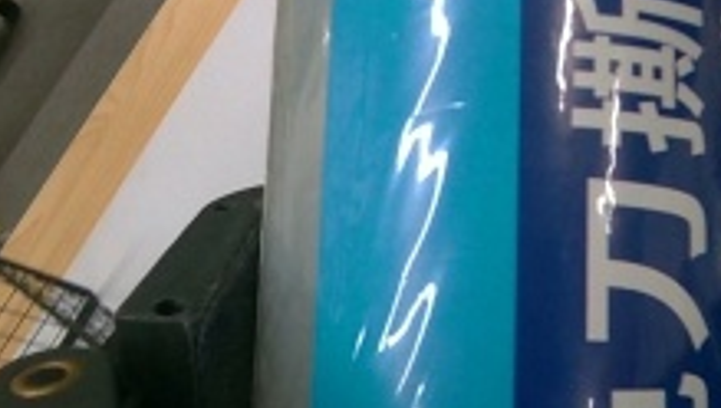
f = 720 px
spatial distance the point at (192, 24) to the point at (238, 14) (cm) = 4.6
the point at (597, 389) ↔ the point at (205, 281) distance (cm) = 4.1
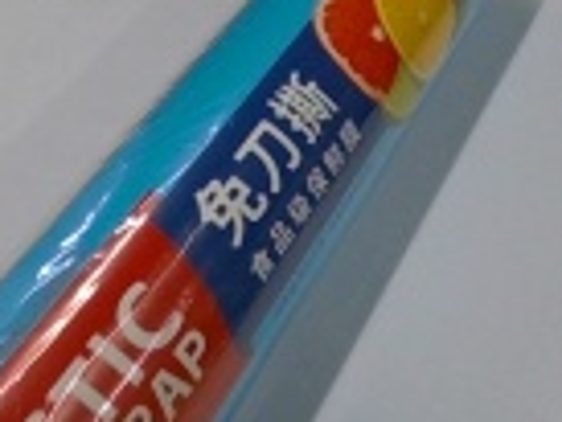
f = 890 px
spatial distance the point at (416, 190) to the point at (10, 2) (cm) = 19.5
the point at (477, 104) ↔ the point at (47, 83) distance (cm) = 14.5
